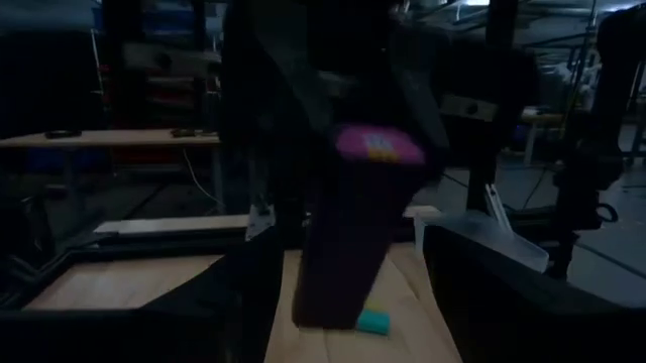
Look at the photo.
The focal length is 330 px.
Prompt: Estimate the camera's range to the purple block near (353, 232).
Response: 87 mm from the camera.

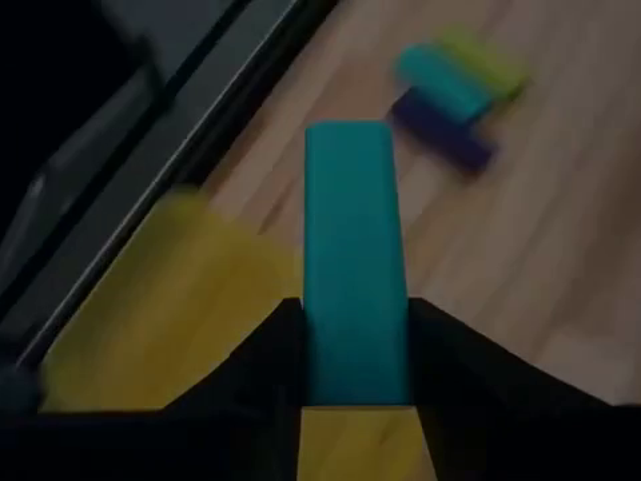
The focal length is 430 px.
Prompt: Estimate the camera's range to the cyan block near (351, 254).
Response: 98 mm from the camera.

